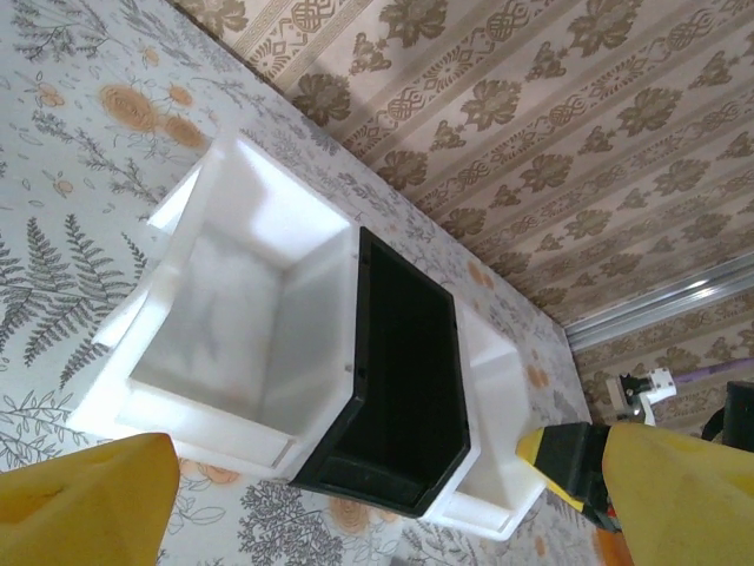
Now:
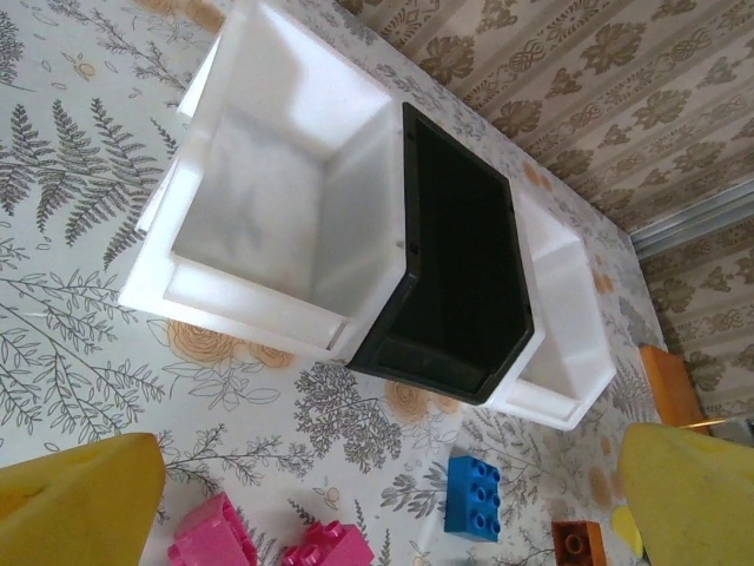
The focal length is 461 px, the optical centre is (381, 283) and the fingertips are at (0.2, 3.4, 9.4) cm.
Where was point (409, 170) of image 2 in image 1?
[362, 295]
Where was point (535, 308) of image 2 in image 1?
[472, 422]
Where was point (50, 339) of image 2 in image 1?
out of view
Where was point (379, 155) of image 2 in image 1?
[335, 275]
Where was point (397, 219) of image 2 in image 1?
[347, 343]
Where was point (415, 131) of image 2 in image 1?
[370, 256]
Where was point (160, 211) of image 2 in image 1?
[124, 340]
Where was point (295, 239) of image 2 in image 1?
[249, 349]
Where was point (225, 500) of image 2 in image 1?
out of view
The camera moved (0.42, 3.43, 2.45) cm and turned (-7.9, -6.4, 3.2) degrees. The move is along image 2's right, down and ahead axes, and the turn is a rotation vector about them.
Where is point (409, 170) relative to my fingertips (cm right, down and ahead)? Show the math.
Same point in image 1: (362, 295)
Lens distortion: small
Without the rotation = (362, 295) rotated by (7.9, 6.4, -3.2) degrees = (413, 231)
Shift in y = 231 − 170 = 61 px
Pixels from centre = 231 − 283 = -52 px
Depth = (focal length × move down − pixels from centre × move ahead) ÷ shift = (461 × 3.43 − (-52) × 2.45) ÷ 61 = (1581.23 − (-127.4)) ÷ 61 = 1708.63 ÷ 61 = 28.0 cm
Right of the camera = (x − centre x) × depth ÷ focal length = (409 − 381) × 28.0 ÷ 461 = 1.7 cm
Down from the camera = (y − centre y) × depth ÷ focal length = (170 − 283) × 28.0 ÷ 461 = -6.9 cm
From the fingertips = (right, down, depth) − fingertips = (1.7, -6.9, 28.0) − (0.2, 3.4, 9.4) = (1.5, -10.3, 18.6) cm
Between the fingers? no
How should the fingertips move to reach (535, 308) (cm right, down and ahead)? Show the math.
Same point in image 1: (472, 422)
Lens distortion: small
Without the rotation = (472, 422) rotated by (7.9, 6.4, -3.2) degrees = (529, 351)
Shift in y = 351 − 308 = 43 px
Pixels from centre = 351 − 283 = 68 px
Depth = (focal length × move down − pixels from centre × move ahead) ÷ shift = (461 × 3.43 − 68 × 2.45) ÷ 43 = (1581.23 − 166.6) ÷ 43 = 1414.63 ÷ 43 = 32.9 cm
Right of the camera = (x − centre x) × depth ÷ focal length = (535 − 381) × 32.9 ÷ 461 = 11.0 cm
Down from the camera = (y − centre y) × depth ÷ focal length = (308 − 283) × 32.9 ÷ 461 = 1.8 cm
From the fingertips = (right, down, depth) − fingertips = (11.0, 1.8, 32.9) − (0.2, 3.4, 9.4) = (10.8, -1.6, 23.5) cm
Between the fingers? no
